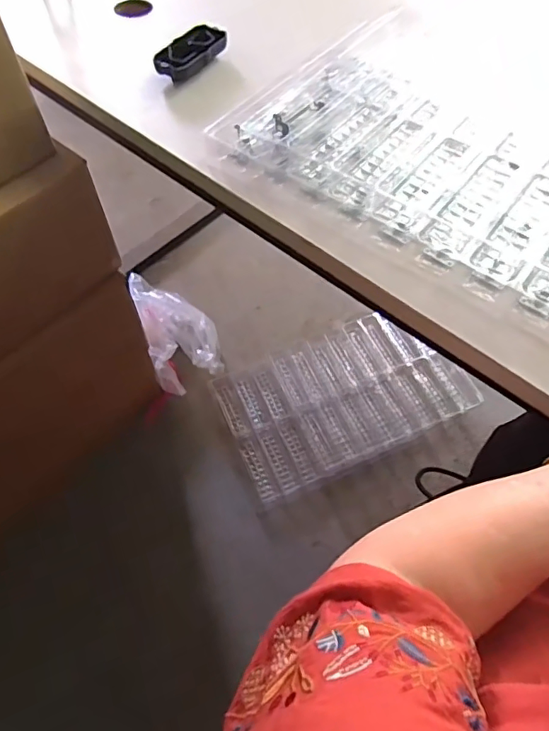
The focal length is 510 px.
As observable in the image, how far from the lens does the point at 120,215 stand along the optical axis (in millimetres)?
1499

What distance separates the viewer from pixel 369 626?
244 mm

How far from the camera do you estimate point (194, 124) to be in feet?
2.001

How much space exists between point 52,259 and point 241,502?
2.033ft

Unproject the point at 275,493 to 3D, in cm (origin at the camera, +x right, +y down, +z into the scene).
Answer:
(0.2, 27.8, 110.0)

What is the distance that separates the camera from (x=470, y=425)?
119.4 cm

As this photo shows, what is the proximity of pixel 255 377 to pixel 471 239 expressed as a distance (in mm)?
811

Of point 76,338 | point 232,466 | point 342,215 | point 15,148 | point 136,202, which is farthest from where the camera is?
point 136,202

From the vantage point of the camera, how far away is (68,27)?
0.730 m

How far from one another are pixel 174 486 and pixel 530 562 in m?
0.883

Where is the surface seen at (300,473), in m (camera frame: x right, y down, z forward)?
(0.057, 0.240, 1.122)

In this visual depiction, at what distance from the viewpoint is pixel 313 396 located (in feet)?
3.924

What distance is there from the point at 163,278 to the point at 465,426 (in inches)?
33.92

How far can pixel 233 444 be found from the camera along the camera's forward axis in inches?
45.61

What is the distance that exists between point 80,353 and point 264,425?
1.468ft

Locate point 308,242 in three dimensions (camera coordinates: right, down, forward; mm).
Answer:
(35, -126, 514)

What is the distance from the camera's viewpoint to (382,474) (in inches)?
44.07

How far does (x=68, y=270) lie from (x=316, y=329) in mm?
694

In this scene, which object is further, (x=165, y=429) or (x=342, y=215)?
(x=165, y=429)

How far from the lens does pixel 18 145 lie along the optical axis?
0.666 metres

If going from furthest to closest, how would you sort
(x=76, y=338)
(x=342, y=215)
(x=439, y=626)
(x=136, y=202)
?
(x=136, y=202) → (x=76, y=338) → (x=342, y=215) → (x=439, y=626)

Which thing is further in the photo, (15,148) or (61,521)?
(61,521)

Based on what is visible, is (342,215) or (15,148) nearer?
(342,215)
